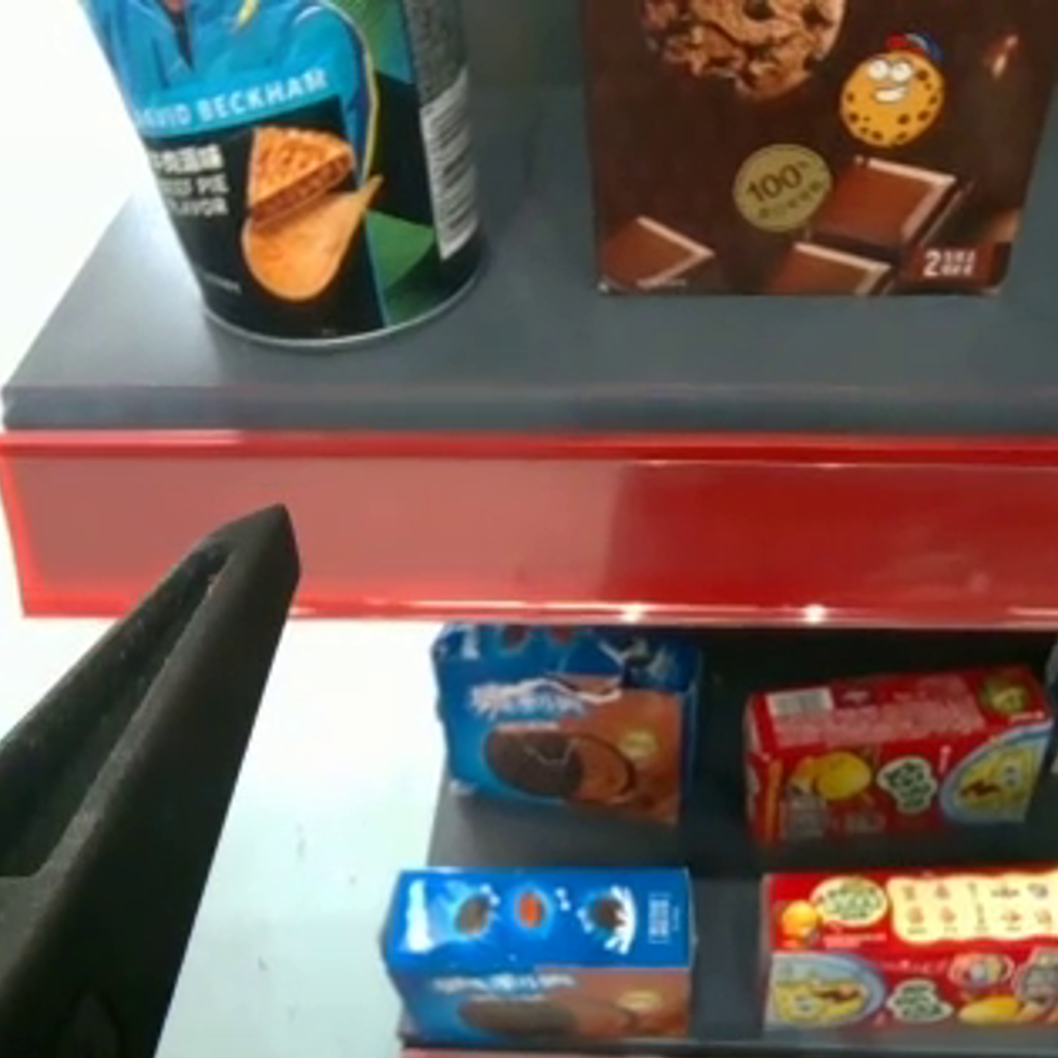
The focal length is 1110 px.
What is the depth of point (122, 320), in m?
0.23
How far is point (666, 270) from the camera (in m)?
0.23
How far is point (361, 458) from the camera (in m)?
0.21
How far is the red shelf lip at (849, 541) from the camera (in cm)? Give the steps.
Actual span ≈ 3.8 cm
Opposite edges: (849, 624), (850, 439)
Apparent span = sqrt((850 - 849)^2 + (624 - 439)^2) = 185 px
Depth = focal length * actual span / apparent span = 1110 * 3.8 / 185 = 22.8 cm
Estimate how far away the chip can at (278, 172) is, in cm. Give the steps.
Actual span ≈ 6.0 cm
Opposite edges: (156, 172), (475, 172)
Apparent span = 475 - 156 = 319 px
Depth = focal length * actual span / apparent span = 1110 * 6.0 / 319 = 20.9 cm
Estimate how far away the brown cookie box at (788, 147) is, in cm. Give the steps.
Actual span ≈ 8.4 cm
Opposite edges: (592, 147), (1036, 147)
Apparent span = 1036 - 592 = 444 px
Depth = focal length * actual span / apparent span = 1110 * 8.4 / 444 = 21.0 cm
